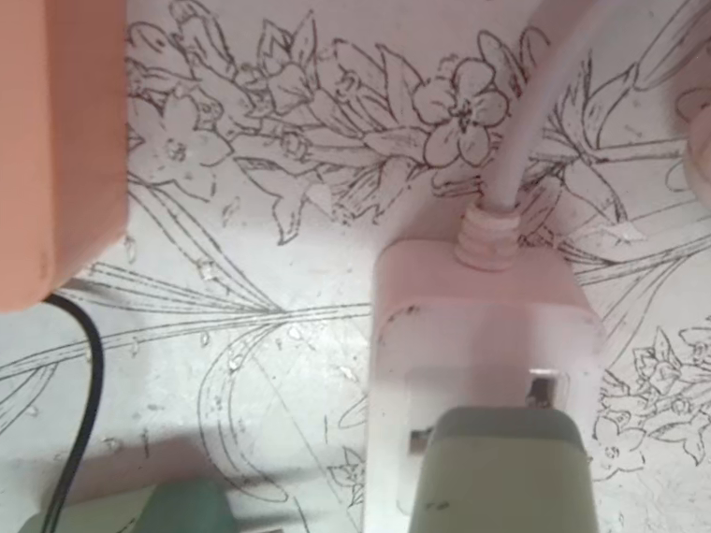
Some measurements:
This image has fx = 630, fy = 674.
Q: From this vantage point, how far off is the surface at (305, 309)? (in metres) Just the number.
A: 0.156
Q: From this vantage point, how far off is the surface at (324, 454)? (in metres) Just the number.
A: 0.169
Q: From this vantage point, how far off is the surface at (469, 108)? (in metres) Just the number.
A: 0.138
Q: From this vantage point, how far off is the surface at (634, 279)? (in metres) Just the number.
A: 0.148
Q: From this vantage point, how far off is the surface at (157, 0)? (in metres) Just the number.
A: 0.135
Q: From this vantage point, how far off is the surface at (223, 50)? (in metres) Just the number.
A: 0.138
